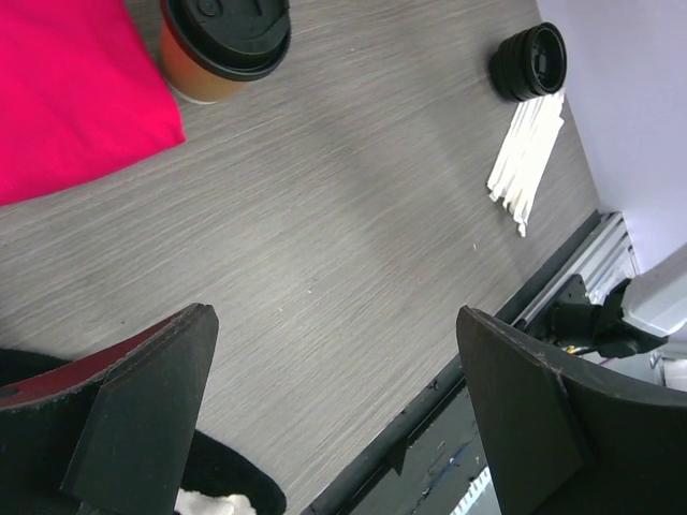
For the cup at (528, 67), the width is 10.3 cm.
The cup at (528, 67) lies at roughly 53.8 cm from the camera.
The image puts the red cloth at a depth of 29.2 cm.
